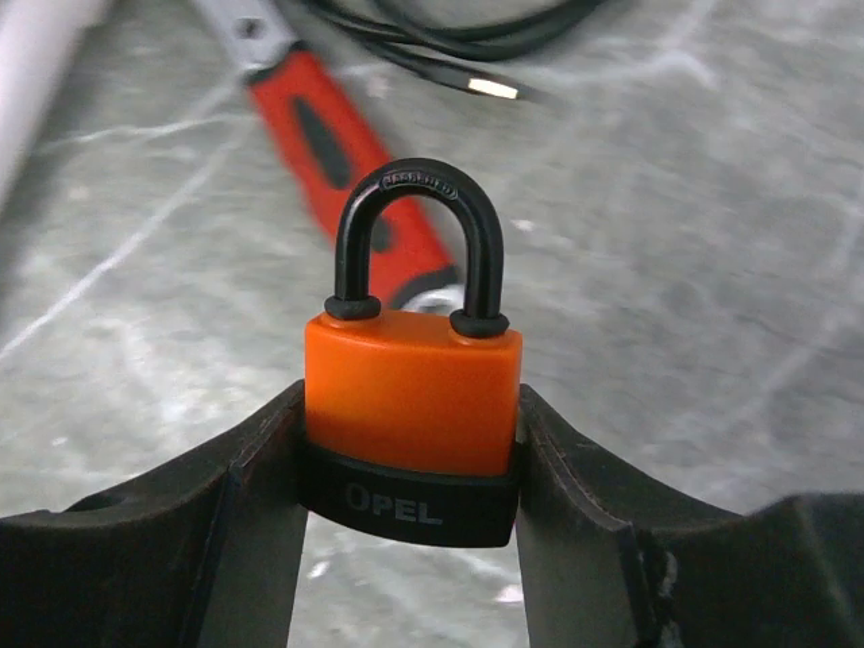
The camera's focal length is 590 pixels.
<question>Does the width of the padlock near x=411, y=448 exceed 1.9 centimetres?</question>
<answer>Yes.</answer>
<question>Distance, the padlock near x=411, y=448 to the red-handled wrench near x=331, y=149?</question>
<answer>13.1 centimetres.</answer>
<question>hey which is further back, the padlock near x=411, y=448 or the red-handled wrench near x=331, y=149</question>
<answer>The red-handled wrench.</answer>
